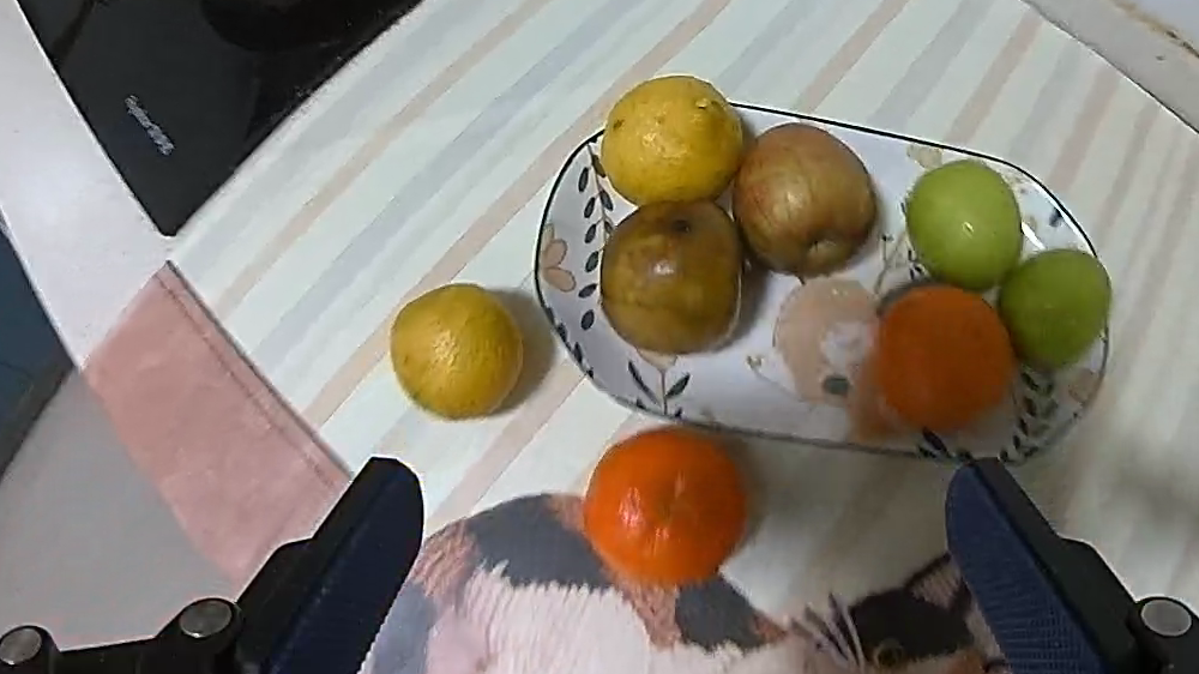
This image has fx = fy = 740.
Question: If the robot collected items in top-down order as shown in the photo, which of the yellow citrus or the dark brownish fruit at pixel 673,274 would be collected earlier?
Answer: the yellow citrus

Question: Suppose a half-photo thumbnail must include the reddish-brown apple. Which half, right or left, should it show?
Answer: right

Question: Someone sharing the camera's viewpoint is told to glance toward the reddish-brown apple. With 12 o'clock straight ahead, should they glance nearer 3 o'clock or 9 o'clock?
Answer: 3 o'clock

Question: Is the left half of the image free of the part of the oval patterned plate at pixel 1056,222?
Answer: yes

